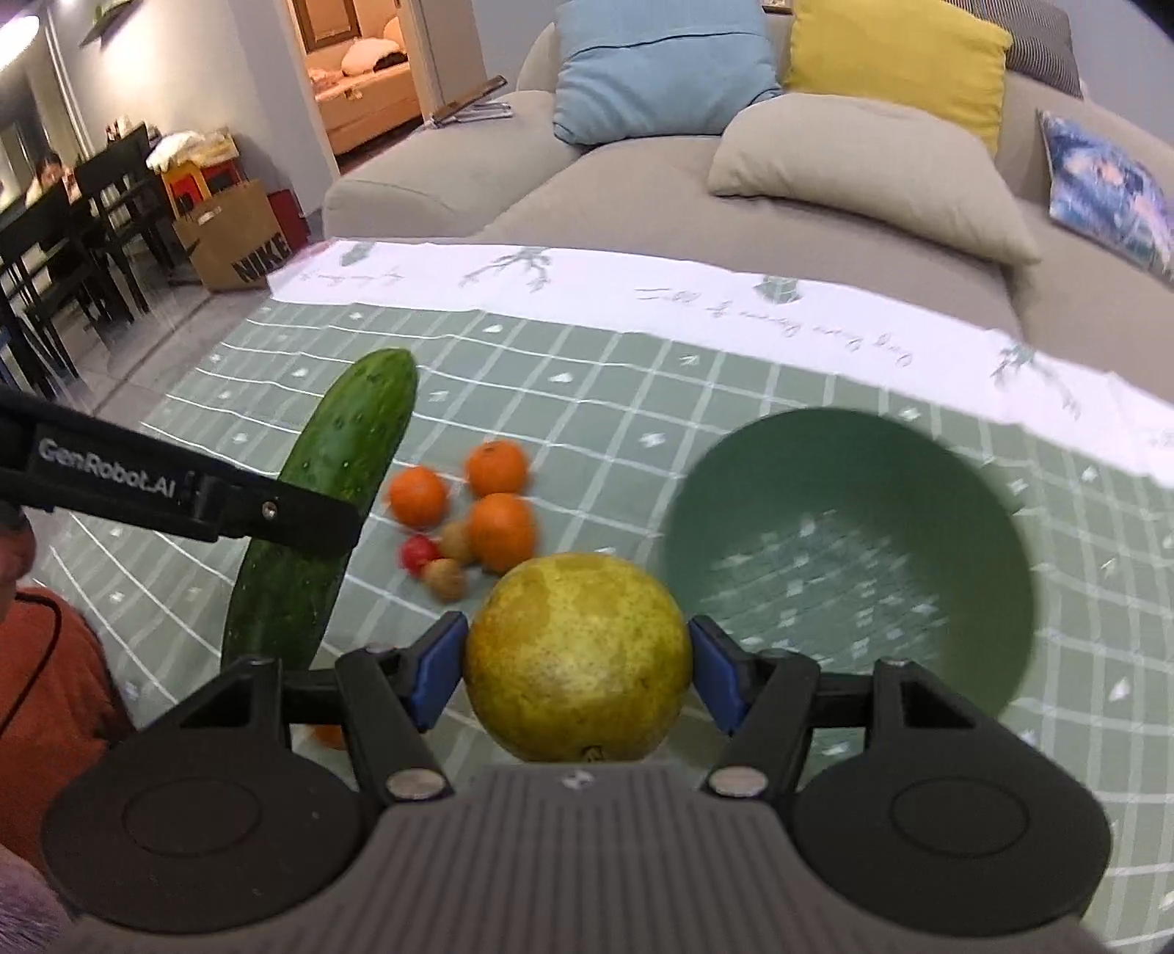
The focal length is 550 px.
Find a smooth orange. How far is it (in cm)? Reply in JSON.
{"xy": [503, 531], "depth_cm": 31.5}
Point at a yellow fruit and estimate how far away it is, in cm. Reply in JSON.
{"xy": [577, 650], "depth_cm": 11.0}
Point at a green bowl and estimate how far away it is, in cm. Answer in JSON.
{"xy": [837, 538], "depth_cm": 31.9}
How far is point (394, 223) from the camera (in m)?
0.737
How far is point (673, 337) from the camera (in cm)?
46.9
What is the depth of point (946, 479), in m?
0.259
